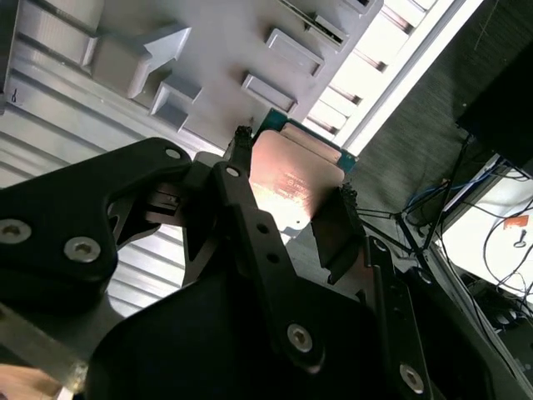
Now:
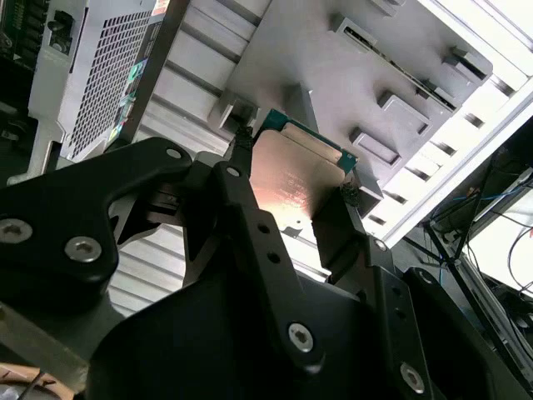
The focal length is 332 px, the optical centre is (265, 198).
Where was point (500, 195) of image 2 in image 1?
[469, 183]
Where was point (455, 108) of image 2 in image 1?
[342, 41]
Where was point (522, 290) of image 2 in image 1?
[499, 284]
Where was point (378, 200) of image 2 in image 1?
hidden
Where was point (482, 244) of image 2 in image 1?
[456, 237]
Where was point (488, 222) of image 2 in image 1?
[461, 213]
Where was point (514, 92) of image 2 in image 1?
[414, 28]
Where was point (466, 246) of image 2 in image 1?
[439, 238]
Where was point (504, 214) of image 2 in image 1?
[476, 205]
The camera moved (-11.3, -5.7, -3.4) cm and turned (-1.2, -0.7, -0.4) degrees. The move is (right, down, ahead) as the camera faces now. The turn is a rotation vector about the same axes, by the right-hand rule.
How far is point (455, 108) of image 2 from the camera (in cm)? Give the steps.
In image 1: (342, 41)
Lens distortion: small
Corrected for the turn = (342, 41) rotated by (1.2, 0.7, 0.4) degrees = (348, 32)
Disparity in x = 348 − 455 = -107 px
Pixels from centre = 348 − 265 = 83 px
Depth = (focal length × move right − pixels from centre × move ahead) / disparity = (332 × (-11.3) − 83 × (-3.4)) / (-107) = (-3751.6 − (-282.2)) / (-107) = -3469.4 / (-107) = 32.4 cm
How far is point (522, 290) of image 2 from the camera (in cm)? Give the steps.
In image 1: (499, 284)
Lens distortion: small
Corrected for the turn = (499, 284) rotated by (1.2, 0.7, 0.4) degrees = (503, 279)
Disparity in x = 503 − 522 = -19 px
Pixels from centre = 503 − 265 = 238 px
Depth = (focal length × move right − pixels from centre × move ahead) / disparity = (332 × (-11.3) − 238 × (-3.4)) / (-19) = (-3751.6 − (-809.2)) / (-19) = -2942.4 / (-19) = 154.9 cm
